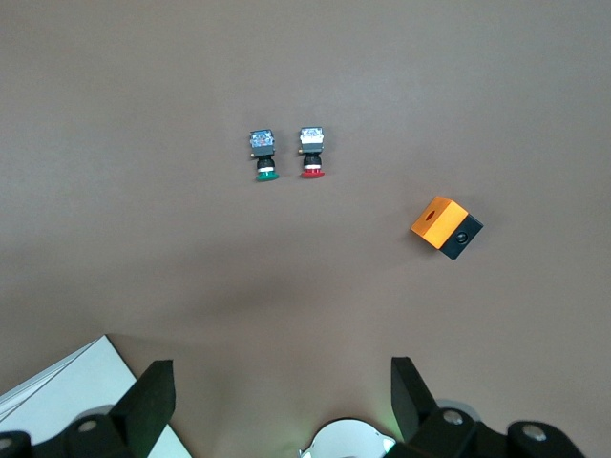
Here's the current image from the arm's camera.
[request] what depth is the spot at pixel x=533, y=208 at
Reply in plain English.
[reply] I'd say 0.628 meters.
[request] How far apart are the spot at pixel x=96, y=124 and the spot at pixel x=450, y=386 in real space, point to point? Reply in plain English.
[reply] About 0.786 meters.
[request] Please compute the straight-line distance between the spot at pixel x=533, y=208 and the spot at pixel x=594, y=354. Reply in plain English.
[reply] About 0.310 meters apart.
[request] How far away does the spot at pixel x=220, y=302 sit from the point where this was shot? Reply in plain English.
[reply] About 0.668 meters.
